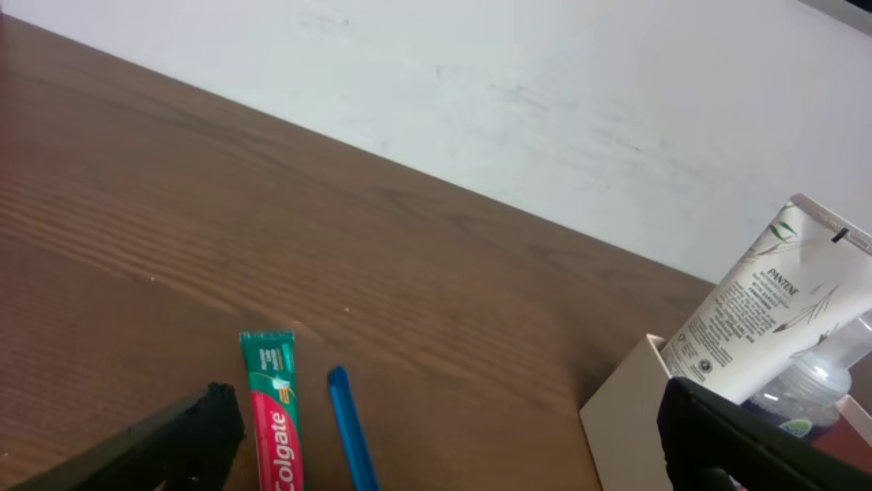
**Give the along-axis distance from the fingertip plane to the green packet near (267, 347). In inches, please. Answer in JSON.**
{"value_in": 6}

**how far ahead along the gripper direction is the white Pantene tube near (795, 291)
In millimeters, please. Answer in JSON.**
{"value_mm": 136}

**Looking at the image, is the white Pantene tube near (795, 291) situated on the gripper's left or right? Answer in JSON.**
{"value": "right"}

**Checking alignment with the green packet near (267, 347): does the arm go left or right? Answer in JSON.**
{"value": "left"}

